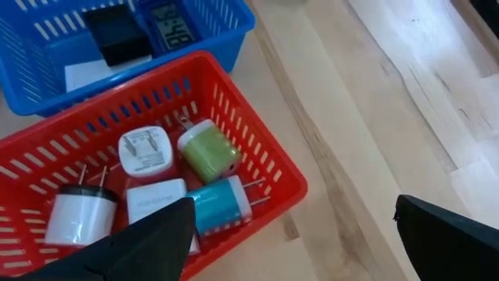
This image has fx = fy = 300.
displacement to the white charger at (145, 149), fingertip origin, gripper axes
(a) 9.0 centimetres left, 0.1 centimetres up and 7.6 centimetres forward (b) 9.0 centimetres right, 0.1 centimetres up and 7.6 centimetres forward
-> (a) 9.0 centimetres left, 0.1 centimetres up and 7.6 centimetres forward
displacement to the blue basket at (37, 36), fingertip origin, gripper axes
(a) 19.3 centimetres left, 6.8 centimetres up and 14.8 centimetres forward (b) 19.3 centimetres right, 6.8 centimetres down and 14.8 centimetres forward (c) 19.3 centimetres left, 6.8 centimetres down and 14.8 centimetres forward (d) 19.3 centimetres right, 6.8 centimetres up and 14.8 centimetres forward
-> (a) 19.3 centimetres left, 6.8 centimetres up and 14.8 centimetres forward
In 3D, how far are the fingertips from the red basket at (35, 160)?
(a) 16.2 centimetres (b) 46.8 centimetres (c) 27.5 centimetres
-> (a) 16.2 centimetres
